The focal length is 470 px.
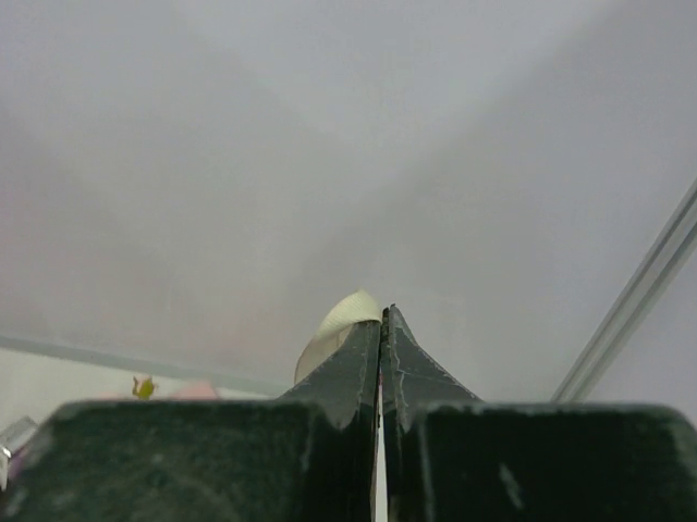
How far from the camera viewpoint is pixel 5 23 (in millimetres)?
507

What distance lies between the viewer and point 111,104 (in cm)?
54.2

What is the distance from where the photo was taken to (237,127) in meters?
0.537

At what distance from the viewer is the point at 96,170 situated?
0.594 m

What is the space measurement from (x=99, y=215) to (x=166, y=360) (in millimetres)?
272

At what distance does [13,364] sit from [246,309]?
0.381m

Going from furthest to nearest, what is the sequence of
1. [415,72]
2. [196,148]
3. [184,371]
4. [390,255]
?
[184,371] > [390,255] > [196,148] > [415,72]

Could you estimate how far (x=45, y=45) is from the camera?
20.22 inches

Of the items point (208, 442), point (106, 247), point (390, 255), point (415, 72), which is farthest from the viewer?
point (106, 247)

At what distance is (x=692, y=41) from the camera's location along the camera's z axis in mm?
417

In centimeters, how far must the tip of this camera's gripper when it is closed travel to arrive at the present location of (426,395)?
7.0

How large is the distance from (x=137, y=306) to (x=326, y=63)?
0.463 m

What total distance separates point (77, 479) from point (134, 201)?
2.099ft

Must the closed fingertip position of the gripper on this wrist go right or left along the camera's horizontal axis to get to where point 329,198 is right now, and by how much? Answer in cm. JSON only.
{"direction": "left", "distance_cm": 3.2}

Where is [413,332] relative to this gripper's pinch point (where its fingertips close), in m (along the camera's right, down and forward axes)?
(0.086, 0.087, 0.536)

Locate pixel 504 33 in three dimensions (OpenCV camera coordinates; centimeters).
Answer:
(15.0, -21.9, 43.9)

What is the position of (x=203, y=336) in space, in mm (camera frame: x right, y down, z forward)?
(-223, 117, 745)

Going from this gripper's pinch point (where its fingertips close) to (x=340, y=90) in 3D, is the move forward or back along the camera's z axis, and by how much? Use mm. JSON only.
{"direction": "forward", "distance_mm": 347}

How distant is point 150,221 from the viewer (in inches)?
24.77

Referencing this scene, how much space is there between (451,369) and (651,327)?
11.24 inches

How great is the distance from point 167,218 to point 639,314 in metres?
0.621

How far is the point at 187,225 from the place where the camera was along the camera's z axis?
62.5 cm

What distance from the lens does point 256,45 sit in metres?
0.482

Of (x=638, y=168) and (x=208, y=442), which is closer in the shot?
(x=208, y=442)

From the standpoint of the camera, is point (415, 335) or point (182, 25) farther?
point (415, 335)

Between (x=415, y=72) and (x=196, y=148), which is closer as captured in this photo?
(x=415, y=72)

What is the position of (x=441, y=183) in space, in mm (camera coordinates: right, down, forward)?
(109, -91, 542)
